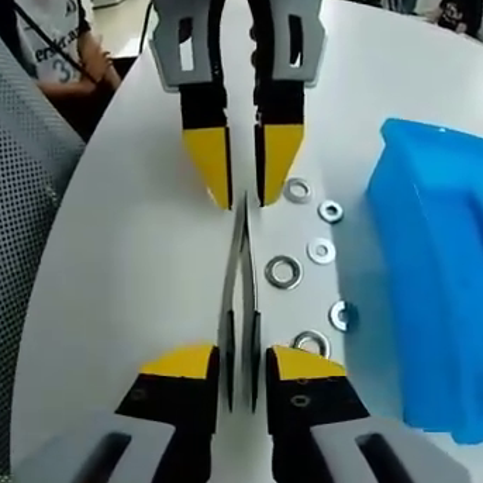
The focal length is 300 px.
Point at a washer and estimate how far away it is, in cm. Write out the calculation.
Position in the image: (282, 272)
Opposite edges: (265, 272), (300, 272)
Size in the image = 300 - 265 = 35 px
Real size ≈ 1.9 cm
Depth = focal length · real size / size in the image = 300 · 1.9 / 35 = 16.3 cm
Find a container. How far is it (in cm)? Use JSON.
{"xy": [476, 278], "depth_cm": 15.0}
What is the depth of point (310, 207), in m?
0.18
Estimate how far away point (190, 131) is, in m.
0.14
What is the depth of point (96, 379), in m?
0.11
